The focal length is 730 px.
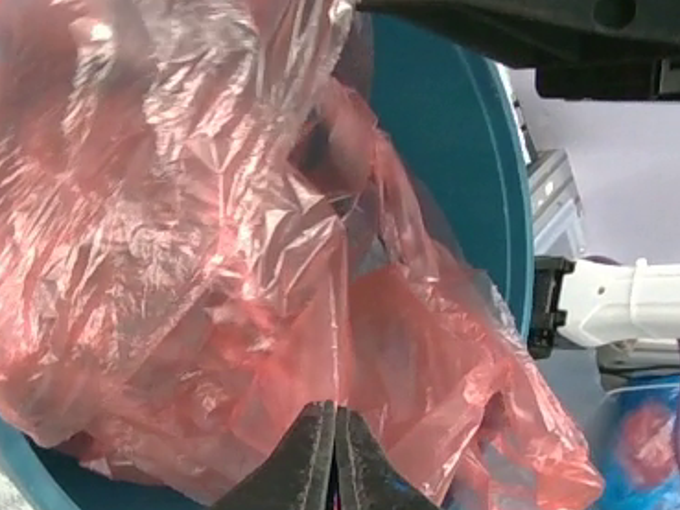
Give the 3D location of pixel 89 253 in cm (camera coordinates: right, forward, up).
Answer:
(-5.5, 16.0, 0.0)

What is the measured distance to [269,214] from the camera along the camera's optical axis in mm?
179

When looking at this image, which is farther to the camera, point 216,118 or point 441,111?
point 441,111

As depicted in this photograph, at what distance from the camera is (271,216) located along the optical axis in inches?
7.08

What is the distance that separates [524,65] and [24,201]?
5.93 inches

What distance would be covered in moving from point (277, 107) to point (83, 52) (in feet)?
0.151

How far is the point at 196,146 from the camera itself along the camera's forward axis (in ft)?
0.566

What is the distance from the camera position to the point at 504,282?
32.8 cm

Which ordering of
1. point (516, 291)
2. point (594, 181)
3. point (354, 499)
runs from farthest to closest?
point (594, 181) → point (516, 291) → point (354, 499)

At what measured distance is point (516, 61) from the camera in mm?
228

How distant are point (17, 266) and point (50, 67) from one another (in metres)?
0.046

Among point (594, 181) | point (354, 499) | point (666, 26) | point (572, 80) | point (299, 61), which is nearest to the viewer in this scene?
point (354, 499)

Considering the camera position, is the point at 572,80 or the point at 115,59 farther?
the point at 572,80

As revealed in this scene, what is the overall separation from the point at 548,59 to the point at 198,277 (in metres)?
0.123

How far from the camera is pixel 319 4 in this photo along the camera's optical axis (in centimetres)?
19.1

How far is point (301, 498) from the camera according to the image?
0.091 meters

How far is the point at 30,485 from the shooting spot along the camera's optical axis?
0.168 metres

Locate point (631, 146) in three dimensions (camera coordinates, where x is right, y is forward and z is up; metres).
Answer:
(0.336, 0.848, 0.124)

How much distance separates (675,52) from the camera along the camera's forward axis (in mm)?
179

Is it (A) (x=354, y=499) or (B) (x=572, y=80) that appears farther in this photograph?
(B) (x=572, y=80)

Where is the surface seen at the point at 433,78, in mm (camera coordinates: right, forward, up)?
(41, 323, 76)

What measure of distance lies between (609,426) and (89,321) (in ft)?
3.079
